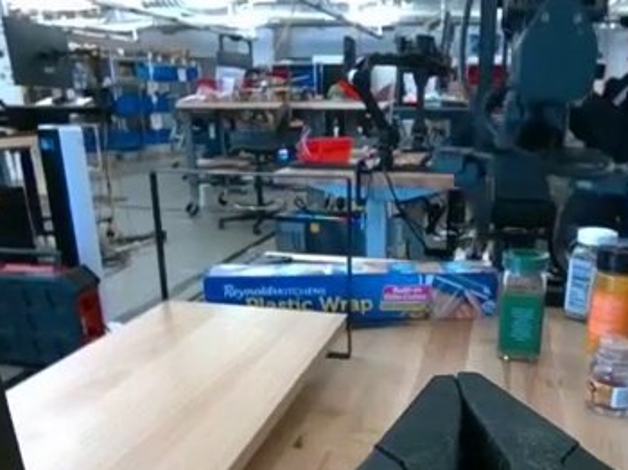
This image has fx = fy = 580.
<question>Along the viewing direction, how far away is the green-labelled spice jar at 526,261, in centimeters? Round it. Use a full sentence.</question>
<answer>In this image, the depth of the green-labelled spice jar at 526,261 is roughly 56 cm.</answer>
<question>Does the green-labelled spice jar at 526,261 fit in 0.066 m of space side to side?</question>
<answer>yes</answer>
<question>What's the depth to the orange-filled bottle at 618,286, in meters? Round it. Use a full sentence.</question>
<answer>From where the picture was taken, the orange-filled bottle at 618,286 is about 0.57 m away.</answer>
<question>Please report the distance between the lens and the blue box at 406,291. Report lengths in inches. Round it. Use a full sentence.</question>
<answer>The estimated depth of the blue box at 406,291 from the camera is 27 in.</answer>
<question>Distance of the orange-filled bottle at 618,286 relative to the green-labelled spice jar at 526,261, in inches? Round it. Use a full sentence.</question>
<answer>In the real scene, the green-labelled spice jar at 526,261 and the orange-filled bottle at 618,286 are separated by 4 in, point to point.</answer>
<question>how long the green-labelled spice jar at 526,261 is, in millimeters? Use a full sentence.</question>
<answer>Physically, the green-labelled spice jar at 526,261 is about 111 mm in length.</answer>
